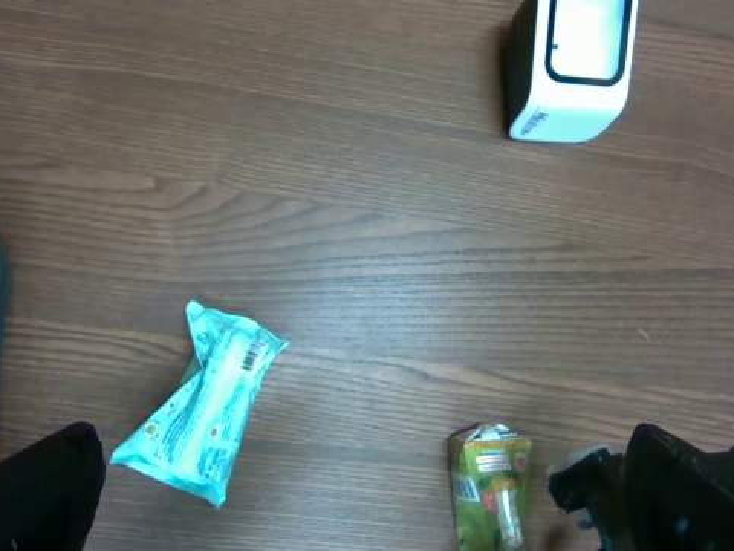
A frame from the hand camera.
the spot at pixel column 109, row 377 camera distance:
0.362 meters.
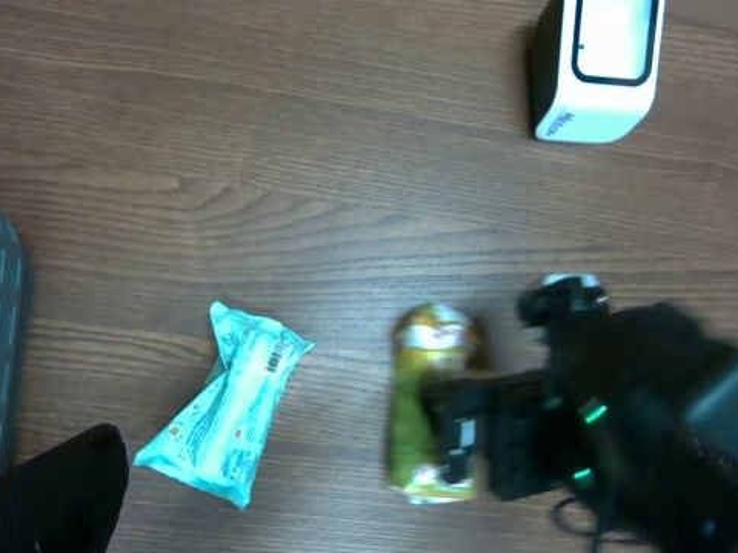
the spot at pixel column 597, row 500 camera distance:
0.247 meters.
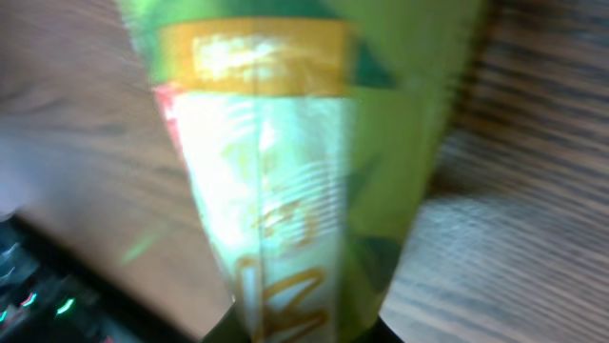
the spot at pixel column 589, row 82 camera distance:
0.064 meters.
